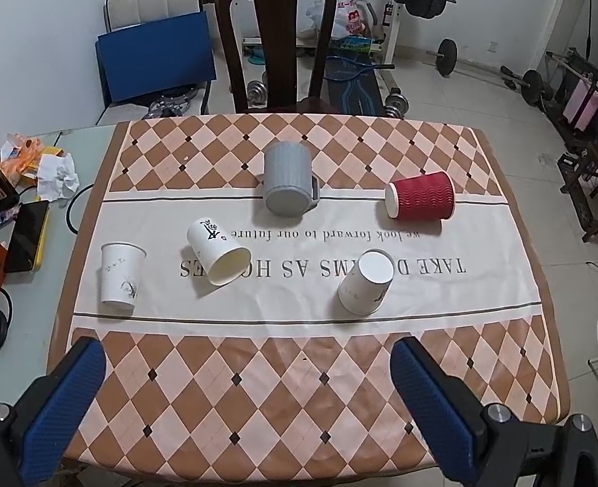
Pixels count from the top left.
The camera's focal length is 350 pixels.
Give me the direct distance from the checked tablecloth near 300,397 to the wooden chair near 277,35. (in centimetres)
Roughly 114.5cm.
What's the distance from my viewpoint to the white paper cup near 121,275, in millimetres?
Maybe 469mm.
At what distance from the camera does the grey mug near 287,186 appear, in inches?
Approximately 22.2in.
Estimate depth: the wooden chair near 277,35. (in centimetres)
107.8cm from the camera.
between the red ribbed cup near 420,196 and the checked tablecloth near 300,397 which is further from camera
The red ribbed cup is the farther one.
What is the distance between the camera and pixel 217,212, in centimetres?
Somewhere near 61.1cm.
